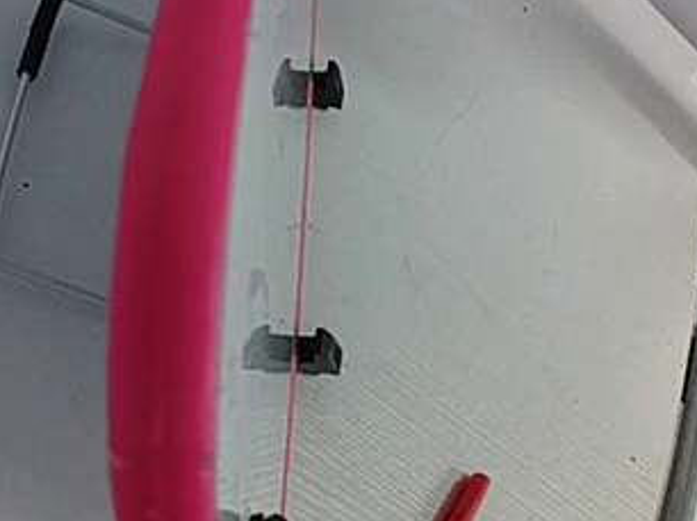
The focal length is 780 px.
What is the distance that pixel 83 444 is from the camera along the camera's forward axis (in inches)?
11.90

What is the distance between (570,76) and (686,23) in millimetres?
273

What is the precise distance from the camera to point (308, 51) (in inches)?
17.82

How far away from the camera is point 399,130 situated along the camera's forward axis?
46.6cm

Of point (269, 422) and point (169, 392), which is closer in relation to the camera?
point (169, 392)

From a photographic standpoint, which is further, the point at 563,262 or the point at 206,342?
the point at 563,262

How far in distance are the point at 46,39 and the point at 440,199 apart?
24.3cm

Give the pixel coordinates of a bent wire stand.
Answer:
[42,37]

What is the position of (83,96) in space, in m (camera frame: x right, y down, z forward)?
(-0.131, -0.080, 0.361)

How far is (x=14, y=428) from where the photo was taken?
0.950 ft

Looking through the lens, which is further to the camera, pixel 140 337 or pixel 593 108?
pixel 593 108

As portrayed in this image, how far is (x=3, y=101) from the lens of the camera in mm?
337

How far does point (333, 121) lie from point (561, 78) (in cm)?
23.8

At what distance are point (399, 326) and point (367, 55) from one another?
17.9 cm

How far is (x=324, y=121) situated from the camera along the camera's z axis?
1.436ft

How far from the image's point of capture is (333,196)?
420mm

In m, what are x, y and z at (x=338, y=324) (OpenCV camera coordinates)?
(-0.005, 0.032, 0.391)

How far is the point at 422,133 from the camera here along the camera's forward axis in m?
0.477

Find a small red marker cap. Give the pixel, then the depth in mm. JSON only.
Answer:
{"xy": [461, 506], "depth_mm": 380}
